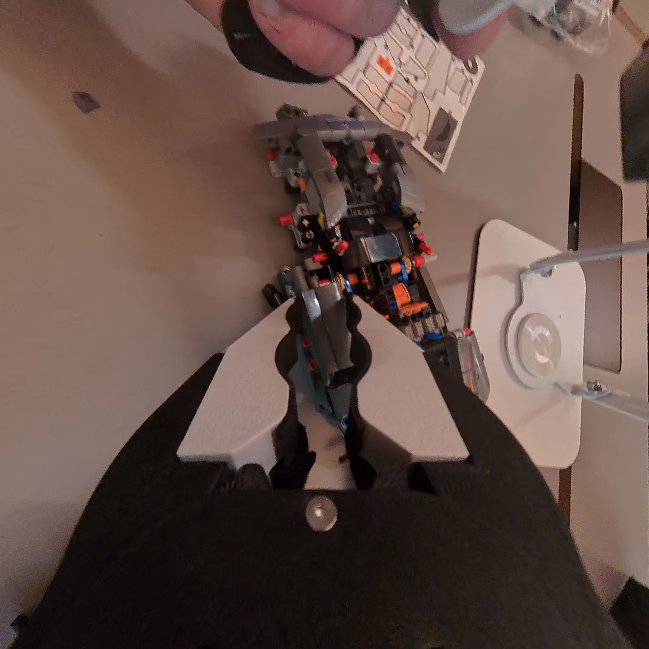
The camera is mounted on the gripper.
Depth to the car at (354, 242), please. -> around 16.5 centimetres
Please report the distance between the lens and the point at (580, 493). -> around 28.6 centimetres
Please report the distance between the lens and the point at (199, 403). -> around 7.5 centimetres
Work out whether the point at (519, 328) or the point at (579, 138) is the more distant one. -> the point at (579, 138)
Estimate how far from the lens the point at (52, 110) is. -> around 14.9 centimetres
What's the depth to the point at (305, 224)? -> around 17.2 centimetres
